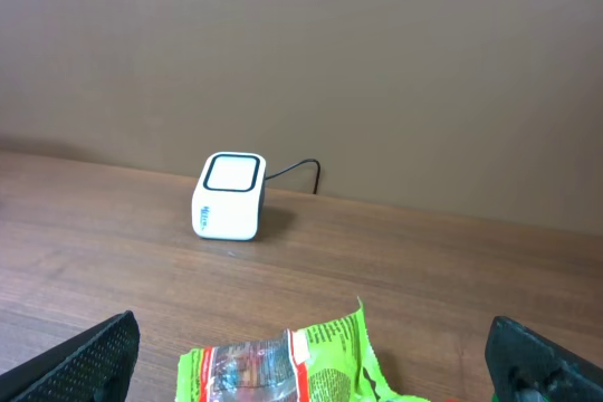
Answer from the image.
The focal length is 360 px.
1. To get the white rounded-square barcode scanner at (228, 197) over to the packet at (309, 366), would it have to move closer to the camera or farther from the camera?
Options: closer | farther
closer
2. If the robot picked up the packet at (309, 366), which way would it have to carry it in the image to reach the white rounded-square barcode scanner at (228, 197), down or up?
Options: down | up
up
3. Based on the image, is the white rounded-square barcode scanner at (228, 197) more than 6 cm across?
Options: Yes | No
Yes
